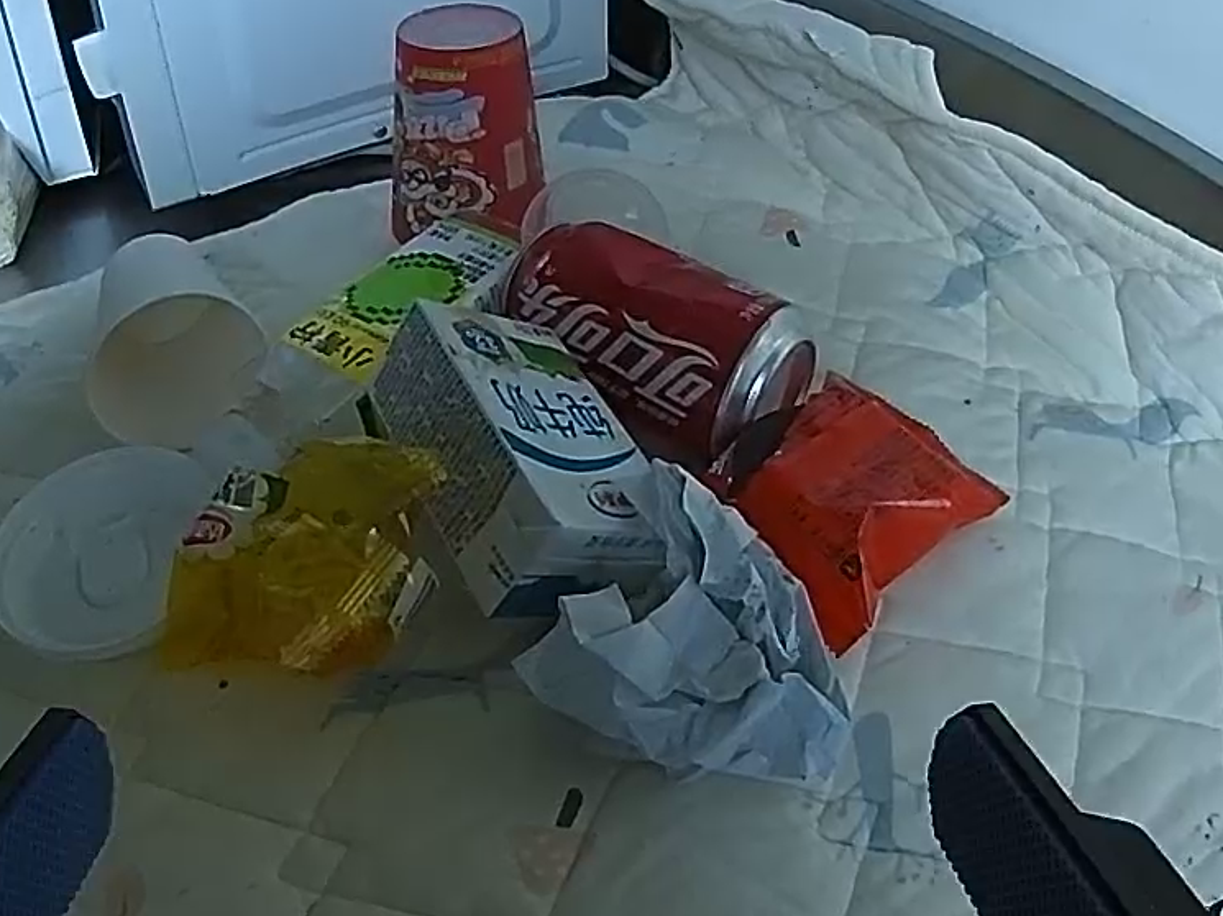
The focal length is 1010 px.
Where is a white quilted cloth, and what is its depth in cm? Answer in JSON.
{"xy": [1087, 562], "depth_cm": 33.5}
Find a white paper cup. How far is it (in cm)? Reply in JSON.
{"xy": [171, 340], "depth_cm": 37.2}
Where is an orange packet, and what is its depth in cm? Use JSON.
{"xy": [869, 504], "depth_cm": 31.2}
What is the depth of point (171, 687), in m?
0.316
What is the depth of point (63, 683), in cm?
31.8
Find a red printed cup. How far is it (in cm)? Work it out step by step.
Pixel: (465, 122)
Edges: (393, 123), (537, 123)
Span in the image = 537 - 393 = 144 px
True span ≈ 6.4 cm
Distance from the camera = focal length × true span / span in the image = 1010 × 6.4 / 144 = 44.9 cm
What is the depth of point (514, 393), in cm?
32.2
